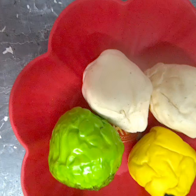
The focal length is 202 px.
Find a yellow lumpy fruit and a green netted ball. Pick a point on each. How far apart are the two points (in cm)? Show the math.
Yellow lumpy fruit: pixel (163, 161), depth ≈ 19.8 cm
Green netted ball: pixel (85, 149), depth ≈ 17.1 cm
Gap in the image plane ≈ 8.0 cm
Depth gap = 19.8 - 17.1 = 2.7 cm
Distance = √(gap in the image plane² + depth gap²) = √(8.0² + 2.7²) = 8.4 cm
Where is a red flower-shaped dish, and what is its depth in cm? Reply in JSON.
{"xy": [132, 20], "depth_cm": 21.5}
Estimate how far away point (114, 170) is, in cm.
18.1
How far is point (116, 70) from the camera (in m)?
0.189
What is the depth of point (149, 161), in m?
0.203
